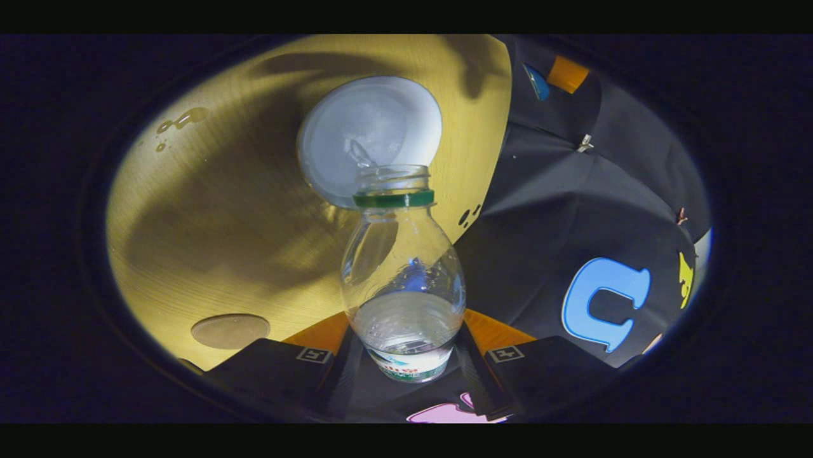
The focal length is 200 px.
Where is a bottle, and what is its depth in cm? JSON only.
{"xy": [402, 272], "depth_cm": 8.7}
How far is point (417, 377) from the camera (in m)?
0.109
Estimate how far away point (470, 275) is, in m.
0.518
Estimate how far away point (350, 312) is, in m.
0.098
